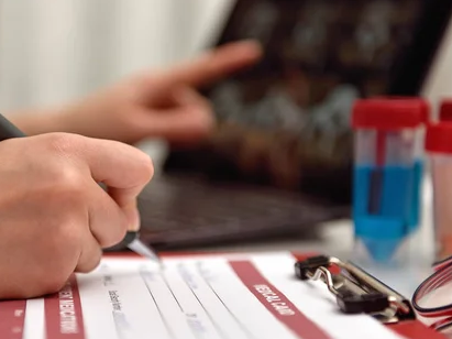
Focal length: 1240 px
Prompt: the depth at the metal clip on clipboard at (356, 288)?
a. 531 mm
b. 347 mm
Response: a

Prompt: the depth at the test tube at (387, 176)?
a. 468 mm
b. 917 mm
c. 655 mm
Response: c

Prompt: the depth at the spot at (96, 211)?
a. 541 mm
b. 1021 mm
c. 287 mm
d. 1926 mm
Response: a

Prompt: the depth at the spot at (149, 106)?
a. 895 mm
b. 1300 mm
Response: a

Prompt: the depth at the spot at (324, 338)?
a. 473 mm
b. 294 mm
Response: a

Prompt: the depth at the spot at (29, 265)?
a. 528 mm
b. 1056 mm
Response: a

